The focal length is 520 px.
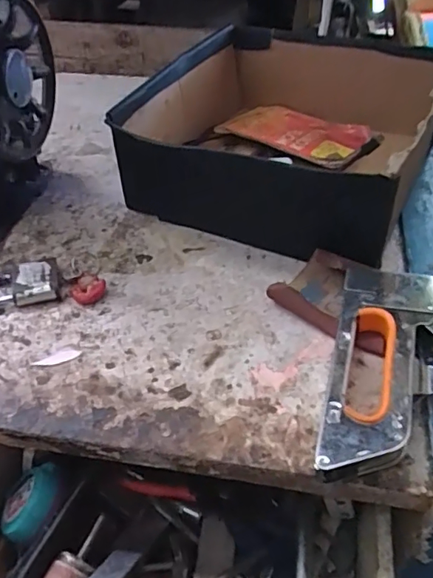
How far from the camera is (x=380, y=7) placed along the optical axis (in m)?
1.547

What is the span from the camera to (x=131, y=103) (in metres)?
0.497

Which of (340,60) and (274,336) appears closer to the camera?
(274,336)

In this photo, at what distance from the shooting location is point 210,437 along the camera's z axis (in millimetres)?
351

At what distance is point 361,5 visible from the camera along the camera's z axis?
151.8cm

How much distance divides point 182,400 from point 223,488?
111mm

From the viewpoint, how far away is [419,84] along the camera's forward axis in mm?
578

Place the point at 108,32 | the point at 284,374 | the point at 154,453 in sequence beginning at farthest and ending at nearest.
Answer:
1. the point at 108,32
2. the point at 284,374
3. the point at 154,453

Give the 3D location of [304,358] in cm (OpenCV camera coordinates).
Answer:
(6.6, 5.2, 39.6)

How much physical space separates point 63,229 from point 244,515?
312 millimetres

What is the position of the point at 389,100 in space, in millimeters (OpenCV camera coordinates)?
(199, -217, 604)

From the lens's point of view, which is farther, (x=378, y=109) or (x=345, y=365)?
(x=378, y=109)

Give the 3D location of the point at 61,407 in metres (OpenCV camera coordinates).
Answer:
(-0.110, 0.084, 0.370)

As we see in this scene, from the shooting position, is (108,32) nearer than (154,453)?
No

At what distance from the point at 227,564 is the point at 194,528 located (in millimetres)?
45

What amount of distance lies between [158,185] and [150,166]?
0.078ft

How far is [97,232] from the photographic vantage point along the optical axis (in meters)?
0.511

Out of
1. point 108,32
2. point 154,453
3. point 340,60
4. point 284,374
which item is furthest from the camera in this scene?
point 108,32

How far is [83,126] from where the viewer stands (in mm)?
671

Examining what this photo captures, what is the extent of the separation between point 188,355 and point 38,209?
0.250 m

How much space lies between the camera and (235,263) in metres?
0.475

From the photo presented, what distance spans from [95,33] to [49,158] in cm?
40.4

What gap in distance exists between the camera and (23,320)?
0.430 meters
